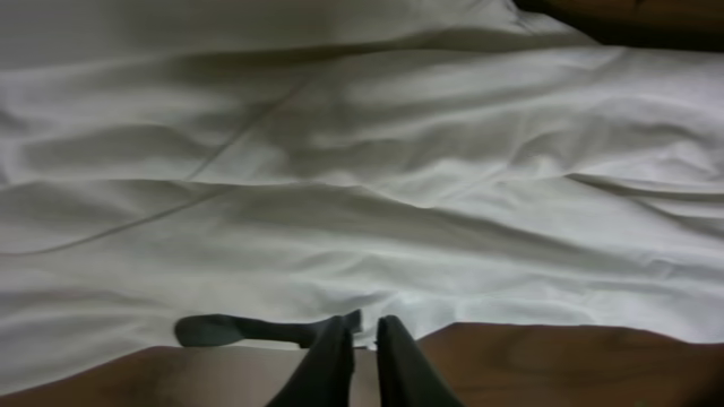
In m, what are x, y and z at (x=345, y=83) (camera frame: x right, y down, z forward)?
(-0.004, -0.028, 0.085)

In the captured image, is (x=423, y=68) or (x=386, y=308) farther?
(x=386, y=308)

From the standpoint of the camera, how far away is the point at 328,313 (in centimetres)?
11.4

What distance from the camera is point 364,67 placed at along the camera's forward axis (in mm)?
85

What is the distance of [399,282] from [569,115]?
0.069 meters

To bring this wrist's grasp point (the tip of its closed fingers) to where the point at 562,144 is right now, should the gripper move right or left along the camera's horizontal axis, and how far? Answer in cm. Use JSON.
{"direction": "right", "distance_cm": 5.7}

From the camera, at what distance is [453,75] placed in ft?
0.300

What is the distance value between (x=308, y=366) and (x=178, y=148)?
52mm

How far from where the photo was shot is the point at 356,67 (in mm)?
85

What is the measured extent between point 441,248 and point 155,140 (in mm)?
79

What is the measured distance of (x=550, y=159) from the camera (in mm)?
101

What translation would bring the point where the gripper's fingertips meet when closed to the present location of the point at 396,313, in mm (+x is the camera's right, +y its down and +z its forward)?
(12, 4, 32)

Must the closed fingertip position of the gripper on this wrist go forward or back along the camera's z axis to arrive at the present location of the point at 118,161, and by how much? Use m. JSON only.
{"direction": "back", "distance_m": 0.019}

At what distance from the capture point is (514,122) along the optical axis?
10.0 cm

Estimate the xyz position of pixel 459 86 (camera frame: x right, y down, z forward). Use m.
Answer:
(0.024, -0.030, 0.093)

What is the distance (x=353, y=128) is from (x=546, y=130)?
0.056 meters

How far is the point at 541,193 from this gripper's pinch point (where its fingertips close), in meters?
0.071

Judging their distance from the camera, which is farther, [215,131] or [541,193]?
[541,193]

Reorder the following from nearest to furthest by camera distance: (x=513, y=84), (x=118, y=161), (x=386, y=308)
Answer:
(x=118, y=161)
(x=513, y=84)
(x=386, y=308)

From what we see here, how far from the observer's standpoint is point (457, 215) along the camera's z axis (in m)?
0.112

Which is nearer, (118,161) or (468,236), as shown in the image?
(118,161)

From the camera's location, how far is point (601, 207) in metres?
0.124

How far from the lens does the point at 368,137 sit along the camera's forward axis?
89 mm

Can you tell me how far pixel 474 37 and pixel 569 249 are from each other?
86 mm

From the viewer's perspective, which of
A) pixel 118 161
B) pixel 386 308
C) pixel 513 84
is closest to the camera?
pixel 118 161

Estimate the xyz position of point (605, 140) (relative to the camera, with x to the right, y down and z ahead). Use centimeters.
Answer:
(7.1, -1.9, 10.8)

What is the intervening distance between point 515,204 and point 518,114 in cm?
2.9
